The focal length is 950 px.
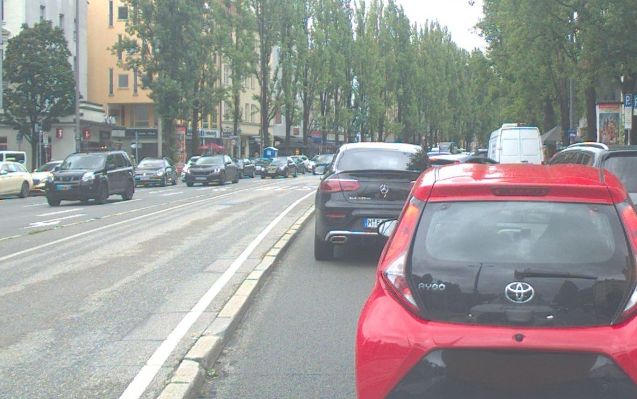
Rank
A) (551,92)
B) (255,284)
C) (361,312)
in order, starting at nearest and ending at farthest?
(361,312)
(255,284)
(551,92)

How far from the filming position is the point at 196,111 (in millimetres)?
80879

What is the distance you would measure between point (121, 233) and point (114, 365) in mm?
10670

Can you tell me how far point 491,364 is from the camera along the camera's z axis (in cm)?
438

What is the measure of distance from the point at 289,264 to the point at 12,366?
644 centimetres

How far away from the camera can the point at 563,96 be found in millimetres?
52363

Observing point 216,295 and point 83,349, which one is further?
point 216,295

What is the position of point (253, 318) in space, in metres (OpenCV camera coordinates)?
(-0.59, 1.04, 8.82)

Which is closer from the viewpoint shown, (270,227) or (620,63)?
(270,227)

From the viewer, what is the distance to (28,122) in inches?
2998

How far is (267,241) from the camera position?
1481 cm

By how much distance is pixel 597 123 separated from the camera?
44912mm

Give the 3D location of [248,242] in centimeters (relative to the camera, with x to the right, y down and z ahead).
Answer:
(-108, 63, 1496)

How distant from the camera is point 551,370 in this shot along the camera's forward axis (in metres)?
4.36

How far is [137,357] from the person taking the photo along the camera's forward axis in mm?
6724

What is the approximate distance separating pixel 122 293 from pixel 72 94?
6456 centimetres

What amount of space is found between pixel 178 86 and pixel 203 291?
213 ft

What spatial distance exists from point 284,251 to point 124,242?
2815 mm

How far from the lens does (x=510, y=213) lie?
5.26 meters

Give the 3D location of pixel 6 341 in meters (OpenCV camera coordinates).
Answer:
(-2.36, 1.02, 7.49)

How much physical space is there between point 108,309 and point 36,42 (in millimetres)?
65291

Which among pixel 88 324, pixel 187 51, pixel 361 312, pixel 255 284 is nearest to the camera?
pixel 88 324

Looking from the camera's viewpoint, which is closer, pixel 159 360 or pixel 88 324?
pixel 159 360
